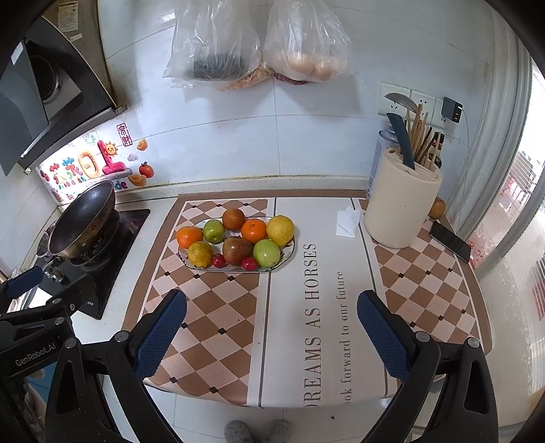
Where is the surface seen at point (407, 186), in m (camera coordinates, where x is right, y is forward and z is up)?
(0.263, 0.340, 0.088)

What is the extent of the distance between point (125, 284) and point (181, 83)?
532mm

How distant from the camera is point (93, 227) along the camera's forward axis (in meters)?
0.393

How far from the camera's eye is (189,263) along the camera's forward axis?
1.464ft

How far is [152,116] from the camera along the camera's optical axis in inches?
17.92

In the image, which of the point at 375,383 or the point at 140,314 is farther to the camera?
the point at 140,314

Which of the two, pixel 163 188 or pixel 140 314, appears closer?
pixel 140 314

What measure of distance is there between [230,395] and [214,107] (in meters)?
0.625

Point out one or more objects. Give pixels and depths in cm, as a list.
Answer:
- green apple (266, 252): 41.6 cm
- cream knife block (402, 204): 37.0 cm
- yellow fruit (280, 230): 43.6 cm

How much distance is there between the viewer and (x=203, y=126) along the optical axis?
0.492 meters

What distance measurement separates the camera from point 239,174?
61.2 centimetres

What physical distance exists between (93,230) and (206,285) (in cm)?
33.7

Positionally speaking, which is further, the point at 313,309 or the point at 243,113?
the point at 243,113

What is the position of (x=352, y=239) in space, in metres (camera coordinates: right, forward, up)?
(0.196, 0.486, -0.019)

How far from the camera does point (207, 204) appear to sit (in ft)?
2.026

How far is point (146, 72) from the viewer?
35.2 cm

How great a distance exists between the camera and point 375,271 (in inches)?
16.59

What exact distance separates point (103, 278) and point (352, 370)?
647mm
